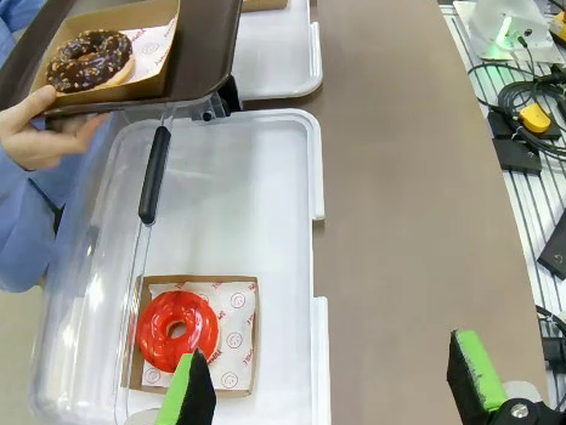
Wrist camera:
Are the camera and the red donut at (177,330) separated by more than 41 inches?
No.
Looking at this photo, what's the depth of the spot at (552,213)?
26.6 inches.
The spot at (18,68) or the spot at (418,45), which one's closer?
The spot at (18,68).
